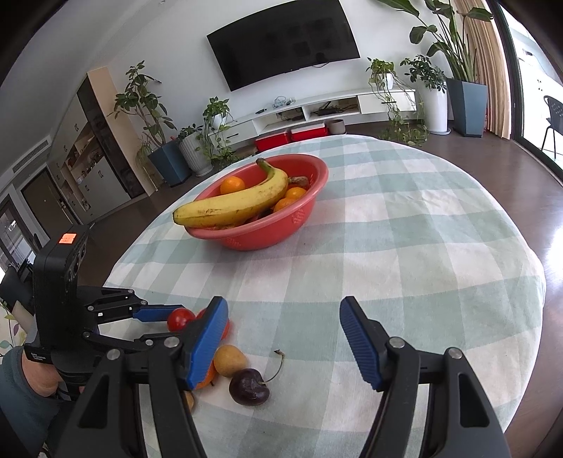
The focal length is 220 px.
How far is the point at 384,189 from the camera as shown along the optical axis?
0.883ft

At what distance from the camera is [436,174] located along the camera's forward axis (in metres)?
0.26

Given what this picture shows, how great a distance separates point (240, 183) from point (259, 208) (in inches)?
3.31

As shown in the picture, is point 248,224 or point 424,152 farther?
point 424,152

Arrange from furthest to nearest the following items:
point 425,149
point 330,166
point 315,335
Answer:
point 425,149 > point 330,166 > point 315,335

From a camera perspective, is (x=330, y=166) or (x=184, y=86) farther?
(x=184, y=86)

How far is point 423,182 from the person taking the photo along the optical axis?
0.25 meters

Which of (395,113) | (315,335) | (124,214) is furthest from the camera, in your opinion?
(124,214)

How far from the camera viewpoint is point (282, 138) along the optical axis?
6.460ft

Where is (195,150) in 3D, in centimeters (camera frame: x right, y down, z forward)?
(-93.8, -101.0, 204.1)

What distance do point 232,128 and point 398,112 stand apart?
154.1 cm

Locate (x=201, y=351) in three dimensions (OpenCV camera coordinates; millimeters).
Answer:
(-31, 41, 72)

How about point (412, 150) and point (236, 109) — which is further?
point (236, 109)

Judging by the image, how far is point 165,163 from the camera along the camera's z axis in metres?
2.16

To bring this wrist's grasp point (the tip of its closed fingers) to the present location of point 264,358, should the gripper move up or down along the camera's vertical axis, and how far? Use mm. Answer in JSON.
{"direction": "down", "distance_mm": 57}

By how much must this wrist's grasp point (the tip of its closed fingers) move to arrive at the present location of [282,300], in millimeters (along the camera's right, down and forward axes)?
(-1, 15, 67)

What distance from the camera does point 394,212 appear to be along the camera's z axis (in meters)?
0.23

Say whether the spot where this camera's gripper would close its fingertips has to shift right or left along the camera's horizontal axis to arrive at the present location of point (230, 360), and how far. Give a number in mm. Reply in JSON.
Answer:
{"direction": "left", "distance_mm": 40}

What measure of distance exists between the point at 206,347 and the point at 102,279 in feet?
7.35

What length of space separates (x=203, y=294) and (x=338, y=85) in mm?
2227

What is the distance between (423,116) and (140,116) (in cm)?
335.5

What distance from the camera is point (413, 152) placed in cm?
32.5

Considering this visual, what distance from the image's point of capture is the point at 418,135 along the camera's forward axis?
133.2 cm

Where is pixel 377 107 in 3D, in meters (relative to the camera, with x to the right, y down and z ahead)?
(0.800, -1.145, 1.416)

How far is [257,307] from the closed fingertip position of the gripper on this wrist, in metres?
0.08

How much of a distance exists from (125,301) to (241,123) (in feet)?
6.72

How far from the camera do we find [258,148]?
82.08 inches
